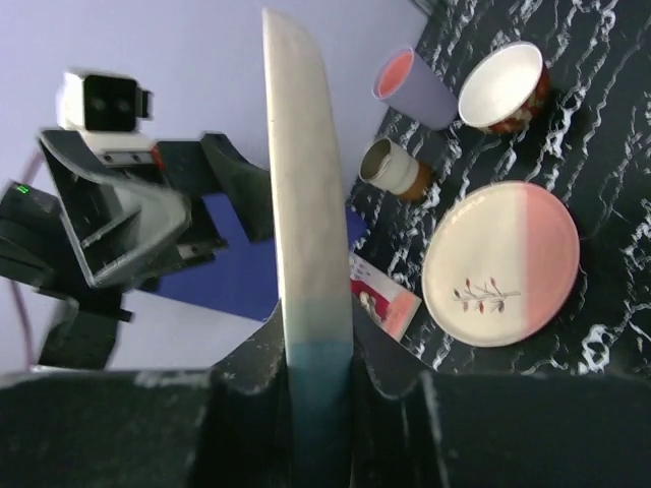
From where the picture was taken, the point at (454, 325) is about 51 cm away.
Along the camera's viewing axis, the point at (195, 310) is 77 cm out.
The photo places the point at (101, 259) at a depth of 23 cm.
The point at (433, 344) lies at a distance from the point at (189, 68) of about 58 cm.
